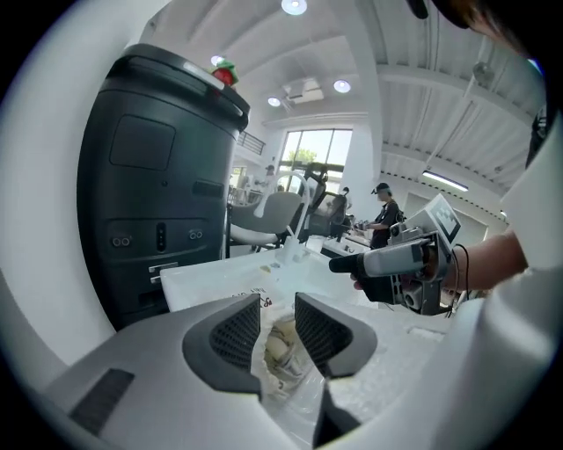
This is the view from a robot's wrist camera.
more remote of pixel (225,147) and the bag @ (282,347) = Pixel (225,147)
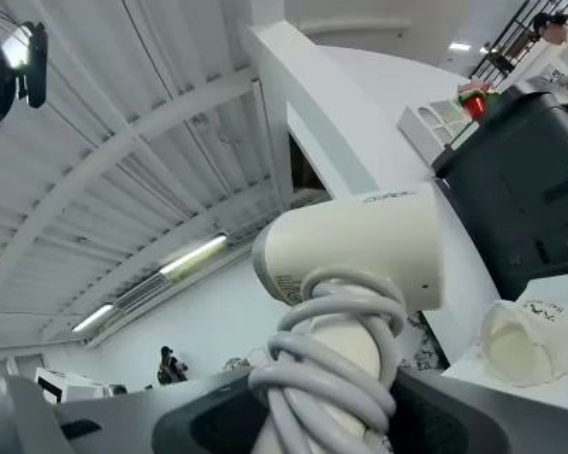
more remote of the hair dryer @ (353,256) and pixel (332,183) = Pixel (332,183)
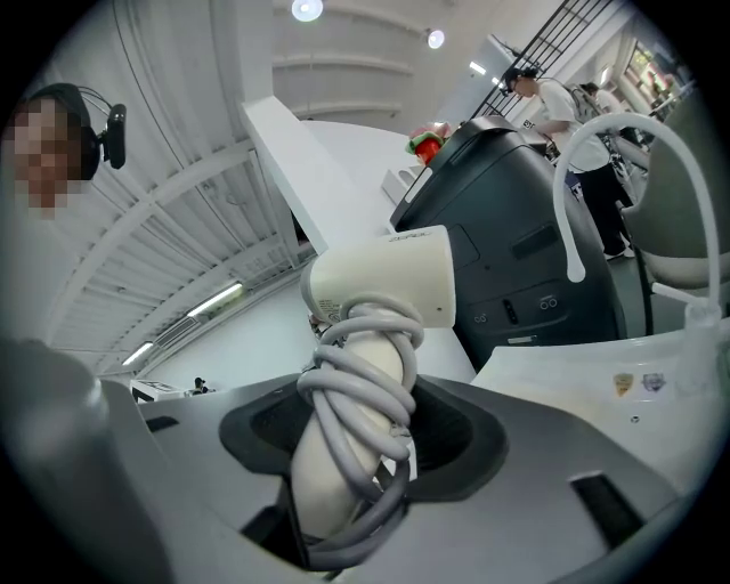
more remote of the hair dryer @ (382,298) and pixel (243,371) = Pixel (243,371)
